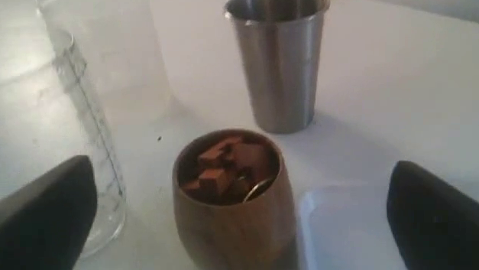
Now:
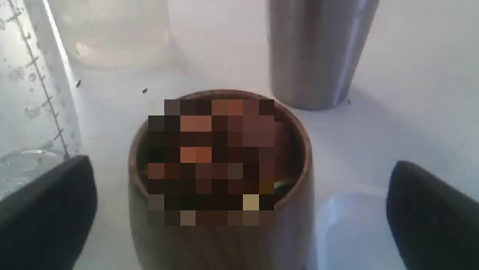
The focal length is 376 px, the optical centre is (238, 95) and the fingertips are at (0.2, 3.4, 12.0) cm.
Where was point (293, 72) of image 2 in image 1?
[269, 108]
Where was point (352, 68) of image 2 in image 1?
[312, 98]
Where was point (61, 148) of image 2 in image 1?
[117, 187]
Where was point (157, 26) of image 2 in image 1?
[161, 87]
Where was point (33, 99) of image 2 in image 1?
[100, 155]
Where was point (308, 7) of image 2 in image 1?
[271, 65]
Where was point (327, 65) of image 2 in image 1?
[293, 100]
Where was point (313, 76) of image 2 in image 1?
[284, 109]
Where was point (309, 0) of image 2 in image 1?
[271, 61]
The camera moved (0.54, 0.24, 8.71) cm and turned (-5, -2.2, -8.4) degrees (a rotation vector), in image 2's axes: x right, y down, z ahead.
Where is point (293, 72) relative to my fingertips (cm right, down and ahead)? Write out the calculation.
In image 1: (269, 108)
Lens distortion: small
Corrected for the turn = (269, 108) rotated by (5, 2.2, 8.4) degrees = (284, 81)
Disparity in x = 284 - 293 = -9 px, too small to triangulate
Estimated depth ≈ 24.4 cm
Right of the camera = (x - centre x) * depth / focal length = (293 - 238) * 24.4 / 376 = 3.6 cm
Down from the camera = (y - centre y) * depth / focal length = (72 - 95) * 24.4 / 376 = -1.5 cm
From the fingertips = (right, down, depth) - fingertips = (3.6, -1.5, 24.4) - (0.2, 3.4, 12.0) = (3.4, -4.9, 12.4) cm
If I closed now, would that point be between the fingertips? no
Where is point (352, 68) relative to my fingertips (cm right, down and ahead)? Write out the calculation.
In image 1: (312, 98)
Lens distortion: small
Corrected for the turn = (312, 98) rotated by (5, 2.2, 8.4) degrees = (328, 77)
Disparity in x = 328 - 352 = -24 px
Pixels from centre = 328 - 238 = 90 px
Depth = (focal length * move right - pixels from centre * move ahead) / disparity = (376 * 0.54 - 90 * 8.71) / (-24) = (203.04 - 783.9) / (-24) = -580.86 / (-24) = 24.2 cm
Right of the camera = (x - centre x) * depth / focal length = (352 - 238) * 24.2 / 376 = 7.3 cm
Down from the camera = (y - centre y) * depth / focal length = (68 - 95) * 24.2 / 376 = -1.7 cm
From the fingertips = (right, down, depth) - fingertips = (7.3, -1.7, 24.2) - (0.2, 3.4, 12.0) = (7.1, -5.1, 12.2) cm
If I closed now, would that point be between the fingertips? no
